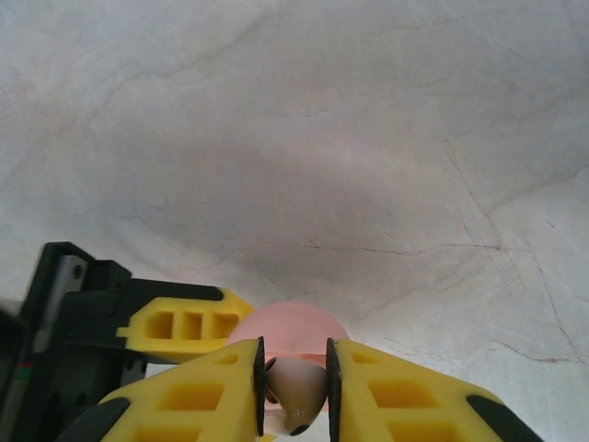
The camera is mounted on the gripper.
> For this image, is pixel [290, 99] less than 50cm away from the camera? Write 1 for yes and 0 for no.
1
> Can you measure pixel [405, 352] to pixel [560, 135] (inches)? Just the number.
5.0
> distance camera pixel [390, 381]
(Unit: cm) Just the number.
6.9
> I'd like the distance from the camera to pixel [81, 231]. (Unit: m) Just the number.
0.350
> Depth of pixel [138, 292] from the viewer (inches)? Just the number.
5.4
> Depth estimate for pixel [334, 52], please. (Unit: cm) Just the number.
21.2
